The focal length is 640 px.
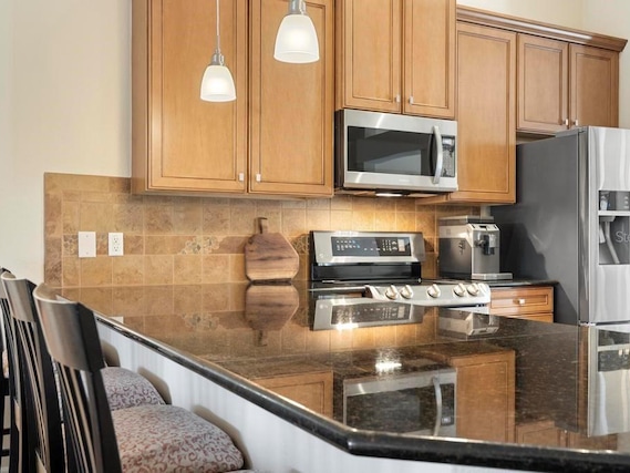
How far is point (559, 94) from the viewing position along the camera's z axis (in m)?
4.03

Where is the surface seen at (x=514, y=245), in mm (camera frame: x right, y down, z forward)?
(1242, 55, 3939)

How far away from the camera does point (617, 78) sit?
4.27m

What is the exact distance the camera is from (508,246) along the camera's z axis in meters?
3.98

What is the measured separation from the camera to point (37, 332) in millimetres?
1271

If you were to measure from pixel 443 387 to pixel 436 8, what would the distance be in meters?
3.14

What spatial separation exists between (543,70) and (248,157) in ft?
6.78

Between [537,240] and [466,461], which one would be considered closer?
[466,461]

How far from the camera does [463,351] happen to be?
1.13 m

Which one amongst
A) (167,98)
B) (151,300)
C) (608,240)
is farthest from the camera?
(608,240)

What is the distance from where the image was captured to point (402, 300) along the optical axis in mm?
3155

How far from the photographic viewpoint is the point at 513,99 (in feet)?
12.7

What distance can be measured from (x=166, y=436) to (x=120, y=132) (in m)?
2.18

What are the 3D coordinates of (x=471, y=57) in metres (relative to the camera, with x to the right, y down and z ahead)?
(0.92, -1.06, 3.75)

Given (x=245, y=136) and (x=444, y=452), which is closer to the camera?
(x=444, y=452)

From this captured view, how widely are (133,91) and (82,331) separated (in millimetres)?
2618

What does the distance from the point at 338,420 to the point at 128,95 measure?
2.87 m

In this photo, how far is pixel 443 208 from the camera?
404 cm

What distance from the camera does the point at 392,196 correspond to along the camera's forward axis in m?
3.81

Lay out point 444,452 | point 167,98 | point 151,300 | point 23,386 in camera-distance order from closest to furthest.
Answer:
point 444,452, point 23,386, point 151,300, point 167,98

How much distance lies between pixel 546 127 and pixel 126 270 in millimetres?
2674

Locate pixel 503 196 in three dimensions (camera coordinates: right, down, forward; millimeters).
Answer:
(1136, -241, 3816)

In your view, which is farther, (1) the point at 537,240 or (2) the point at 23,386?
(1) the point at 537,240
